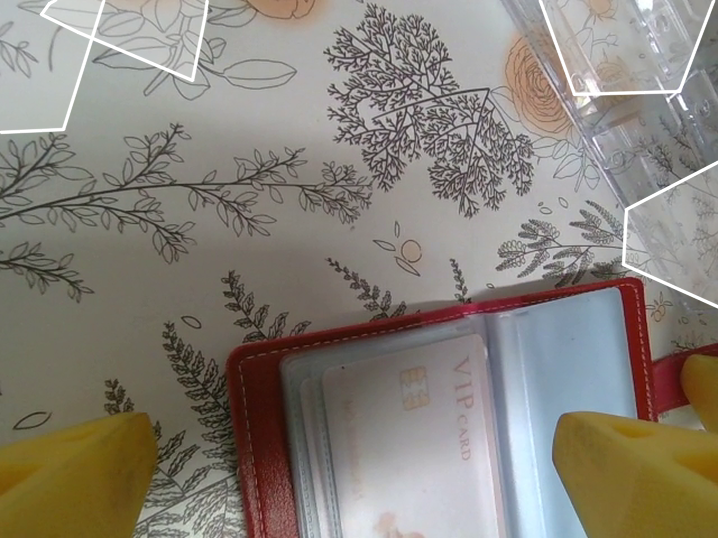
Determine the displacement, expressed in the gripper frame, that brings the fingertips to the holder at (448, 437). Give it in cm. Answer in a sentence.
The hand-frame displacement from the fingertips to the holder at (448, 437) is 2.4 cm to the right, 2.9 cm down and 2.5 cm forward.

